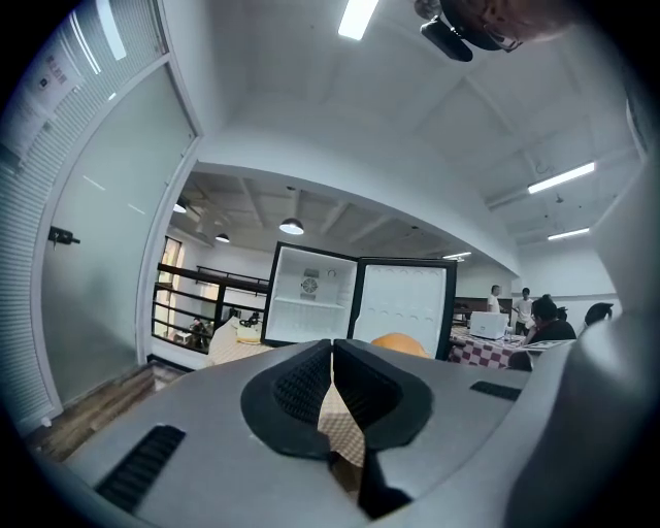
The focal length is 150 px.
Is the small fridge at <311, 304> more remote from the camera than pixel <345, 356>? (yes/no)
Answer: Yes.
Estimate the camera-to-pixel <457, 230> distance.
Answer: Looking through the camera, pixel <457, 230> is about 2.21 m away.
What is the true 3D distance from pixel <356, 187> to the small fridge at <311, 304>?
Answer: The distance from pixel <356, 187> to the small fridge at <311, 304> is 1.58 m.
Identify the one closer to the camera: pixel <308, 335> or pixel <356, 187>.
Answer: Comparing pixel <308, 335> and pixel <356, 187>, the smaller distance from the camera belongs to pixel <308, 335>.
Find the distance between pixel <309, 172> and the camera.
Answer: From the viewpoint of this photo, pixel <309, 172> is 1.67 m away.
